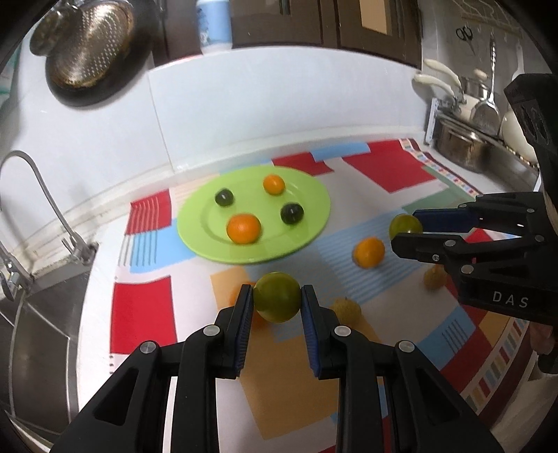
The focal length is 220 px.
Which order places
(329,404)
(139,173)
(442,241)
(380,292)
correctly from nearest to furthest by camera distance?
(442,241) → (329,404) → (380,292) → (139,173)

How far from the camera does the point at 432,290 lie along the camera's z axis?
188mm

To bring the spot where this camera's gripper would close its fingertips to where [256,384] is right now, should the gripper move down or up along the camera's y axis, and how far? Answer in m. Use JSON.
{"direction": "down", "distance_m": 0.088}

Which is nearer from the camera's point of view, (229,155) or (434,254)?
(434,254)

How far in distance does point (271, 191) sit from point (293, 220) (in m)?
0.080

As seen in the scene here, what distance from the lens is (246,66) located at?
0.282m

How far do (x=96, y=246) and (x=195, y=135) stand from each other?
282 mm

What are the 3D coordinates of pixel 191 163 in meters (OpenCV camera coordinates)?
(-0.160, -0.139, 0.368)

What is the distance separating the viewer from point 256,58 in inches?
10.87

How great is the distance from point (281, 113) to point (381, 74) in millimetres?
283

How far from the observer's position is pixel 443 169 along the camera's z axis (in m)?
0.396

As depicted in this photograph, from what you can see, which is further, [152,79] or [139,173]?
[139,173]

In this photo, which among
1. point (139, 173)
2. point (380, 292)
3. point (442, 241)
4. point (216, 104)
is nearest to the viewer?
point (442, 241)

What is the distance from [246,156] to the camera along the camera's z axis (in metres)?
0.387

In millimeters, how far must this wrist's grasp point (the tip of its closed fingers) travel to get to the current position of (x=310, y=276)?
100

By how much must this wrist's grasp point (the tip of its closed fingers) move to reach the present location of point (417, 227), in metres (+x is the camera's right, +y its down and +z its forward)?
(0.106, -0.041, 0.005)

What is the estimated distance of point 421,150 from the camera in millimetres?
469

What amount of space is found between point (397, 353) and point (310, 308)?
0.044 meters

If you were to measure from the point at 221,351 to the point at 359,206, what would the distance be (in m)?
0.290

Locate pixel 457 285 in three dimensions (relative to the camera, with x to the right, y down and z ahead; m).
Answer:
(0.090, 0.025, 0.076)

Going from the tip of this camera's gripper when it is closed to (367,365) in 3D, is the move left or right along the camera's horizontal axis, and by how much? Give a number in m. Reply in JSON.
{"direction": "right", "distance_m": 0.030}

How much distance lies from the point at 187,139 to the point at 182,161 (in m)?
0.044

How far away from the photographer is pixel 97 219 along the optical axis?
0.330 meters

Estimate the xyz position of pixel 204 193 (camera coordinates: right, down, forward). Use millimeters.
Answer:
(-118, -70, 332)

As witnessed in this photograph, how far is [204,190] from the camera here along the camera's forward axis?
1.107 ft

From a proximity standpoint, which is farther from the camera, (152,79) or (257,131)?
(257,131)

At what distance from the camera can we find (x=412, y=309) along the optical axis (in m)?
0.177
